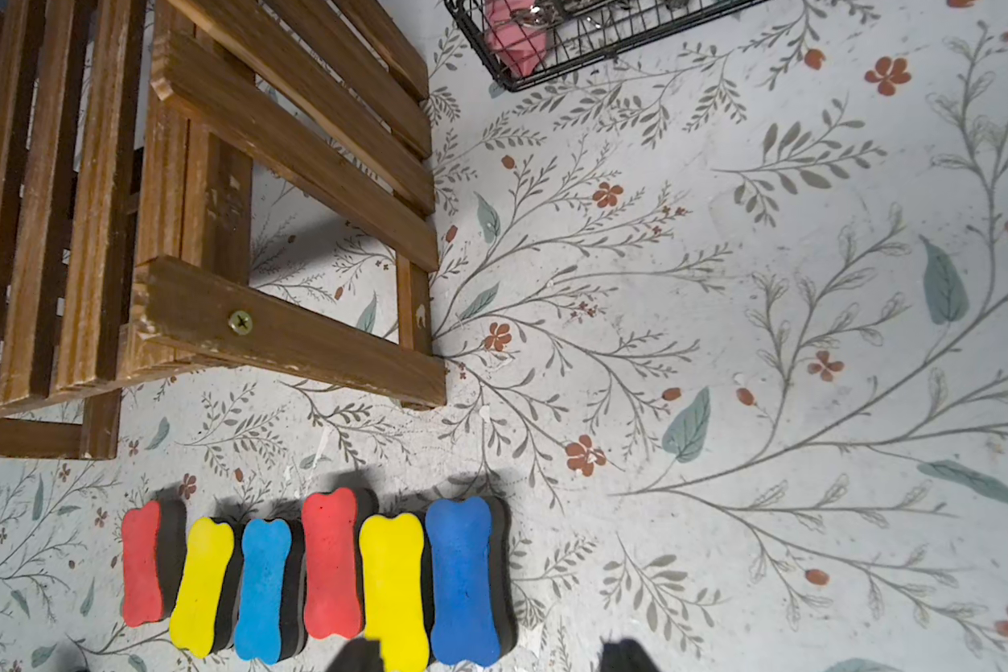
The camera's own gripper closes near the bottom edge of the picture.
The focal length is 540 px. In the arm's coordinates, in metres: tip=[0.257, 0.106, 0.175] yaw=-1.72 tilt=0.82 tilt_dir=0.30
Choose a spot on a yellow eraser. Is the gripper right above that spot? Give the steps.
Yellow eraser: pixel (388, 537)
Spot straight below the gripper: (655, 571)
Offset right in the image ≈ -0.130 m
Offset up in the image ≈ 0.011 m
Image right, in the arm's axes = (cos(yaw), sin(yaw)) = (cos(-1.72), sin(-1.72)) = (-0.149, -0.989)
Image up, in the arm's axes = (-sin(yaw), cos(yaw)) = (0.989, -0.149)
Move = offset right * image right + offset up * image up = -0.130 * (-0.149, -0.989) + 0.011 * (0.989, -0.149) = (0.030, 0.127) m
Target = tip + move = (0.257, 0.106) + (0.030, 0.127) = (0.287, 0.233) m
Distance to move = sqrt(0.030^2 + 0.127^2) = 0.130 m
Lined up (within 0.02 m)? 0.130 >= 0.02, so no
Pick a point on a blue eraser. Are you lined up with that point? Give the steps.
Blue eraser: pixel (270, 627)
Spot straight below the gripper: (655, 571)
Offset right in the image ≈ -0.207 m
Offset up in the image ≈ -0.036 m
Image right, in the arm's axes = (cos(yaw), sin(yaw)) = (cos(-1.72), sin(-1.72)) = (-0.149, -0.989)
Image up, in the arm's axes = (-sin(yaw), cos(yaw)) = (0.989, -0.149)
Move = offset right * image right + offset up * image up = -0.207 * (-0.149, -0.989) + (-0.036) * (0.989, -0.149) = (-0.005, 0.210) m
Target = tip + move = (0.257, 0.106) + (-0.005, 0.210) = (0.252, 0.316) m
Distance to move = sqrt((-0.005)^2 + 0.210^2) = 0.210 m
Lined up (within 0.02 m)? 0.210 >= 0.02, so no
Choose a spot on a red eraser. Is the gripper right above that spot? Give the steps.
Red eraser: pixel (335, 513)
Spot straight below the gripper: (655, 571)
Offset right in the image ≈ -0.165 m
Offset up in the image ≈ 0.022 m
Image right, in the arm's axes = (cos(yaw), sin(yaw)) = (cos(-1.72), sin(-1.72)) = (-0.149, -0.989)
Image up, in the arm's axes = (-sin(yaw), cos(yaw)) = (0.989, -0.149)
Move = offset right * image right + offset up * image up = -0.165 * (-0.149, -0.989) + 0.022 * (0.989, -0.149) = (0.046, 0.160) m
Target = tip + move = (0.257, 0.106) + (0.046, 0.160) = (0.303, 0.266) m
Distance to move = sqrt(0.046^2 + 0.160^2) = 0.166 m
Lined up (within 0.02 m)? 0.166 >= 0.02, so no
